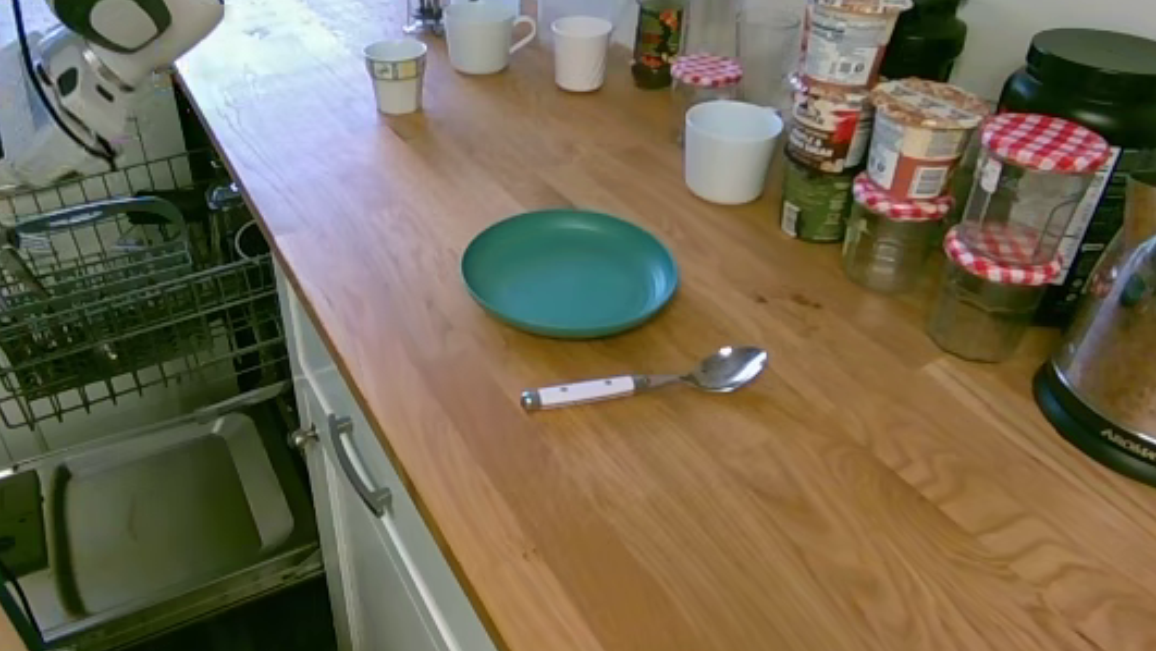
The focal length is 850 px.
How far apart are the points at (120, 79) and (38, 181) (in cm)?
12.6
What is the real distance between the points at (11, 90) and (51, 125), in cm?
11.3
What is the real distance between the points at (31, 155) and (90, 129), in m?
0.06
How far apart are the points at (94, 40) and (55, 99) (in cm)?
7.8
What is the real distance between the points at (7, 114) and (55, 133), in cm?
8.8
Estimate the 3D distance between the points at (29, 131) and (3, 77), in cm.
11.6
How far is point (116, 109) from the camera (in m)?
0.84
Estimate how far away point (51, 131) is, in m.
0.79
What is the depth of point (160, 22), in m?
0.80
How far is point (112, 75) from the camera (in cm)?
83.4
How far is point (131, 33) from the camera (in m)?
0.78
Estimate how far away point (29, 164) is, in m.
0.80
